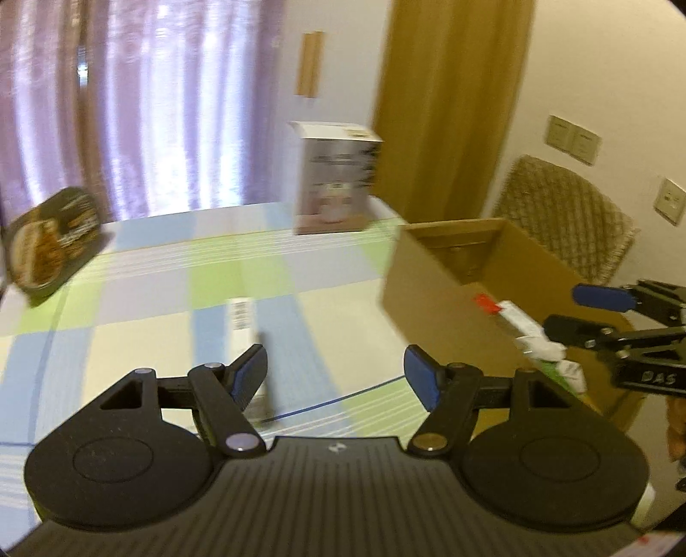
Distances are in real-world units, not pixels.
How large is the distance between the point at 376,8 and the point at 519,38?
1.571 ft

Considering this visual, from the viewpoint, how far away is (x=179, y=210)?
136.8 centimetres

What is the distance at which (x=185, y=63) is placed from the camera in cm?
98.4

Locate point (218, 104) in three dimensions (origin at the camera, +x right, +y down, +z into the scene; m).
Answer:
(-0.511, -0.719, 1.152)

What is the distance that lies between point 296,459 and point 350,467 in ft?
0.034

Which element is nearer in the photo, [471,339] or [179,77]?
[471,339]

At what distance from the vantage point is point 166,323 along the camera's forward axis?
365 millimetres

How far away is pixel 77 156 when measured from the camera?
0.915 meters

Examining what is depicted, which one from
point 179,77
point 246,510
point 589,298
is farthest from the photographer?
point 179,77

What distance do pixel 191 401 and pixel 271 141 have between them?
1440 millimetres

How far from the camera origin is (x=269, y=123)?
129.9 centimetres

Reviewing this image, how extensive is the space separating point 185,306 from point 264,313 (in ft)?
0.366

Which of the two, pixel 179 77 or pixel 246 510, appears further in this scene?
pixel 179 77

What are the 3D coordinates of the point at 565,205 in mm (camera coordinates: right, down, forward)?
(604, -182, 683)

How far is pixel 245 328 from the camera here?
0.973ft

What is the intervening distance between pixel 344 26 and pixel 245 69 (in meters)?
0.644

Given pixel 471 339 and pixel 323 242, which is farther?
pixel 323 242

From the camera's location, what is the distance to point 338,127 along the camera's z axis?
0.522 meters

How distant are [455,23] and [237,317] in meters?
0.787

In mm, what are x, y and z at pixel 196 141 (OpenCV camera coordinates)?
(-621, -576, 1208)

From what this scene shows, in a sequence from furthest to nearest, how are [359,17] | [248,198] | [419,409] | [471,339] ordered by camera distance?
[248,198] > [359,17] > [419,409] > [471,339]

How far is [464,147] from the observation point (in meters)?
0.807

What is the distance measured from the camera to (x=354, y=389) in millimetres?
339
